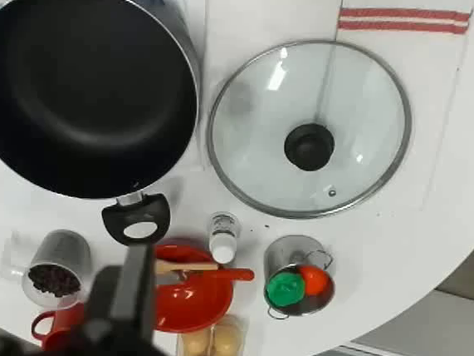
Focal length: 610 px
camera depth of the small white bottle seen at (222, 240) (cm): 80.1
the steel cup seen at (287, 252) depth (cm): 85.1
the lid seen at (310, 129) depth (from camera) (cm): 73.2
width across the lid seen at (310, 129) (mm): 249
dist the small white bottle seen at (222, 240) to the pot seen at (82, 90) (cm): 26.1
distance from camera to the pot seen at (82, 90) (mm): 734
